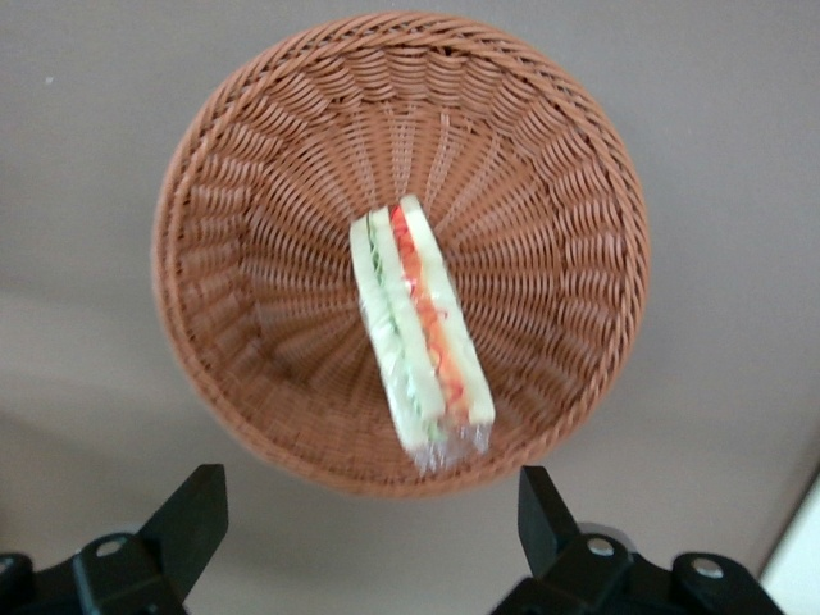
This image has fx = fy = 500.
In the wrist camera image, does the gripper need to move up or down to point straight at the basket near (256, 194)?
Needs to go up.
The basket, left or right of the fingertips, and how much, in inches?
Best guess: 3.5 inches to the left.
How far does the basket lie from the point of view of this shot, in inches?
Its depth is about 12.8 inches.
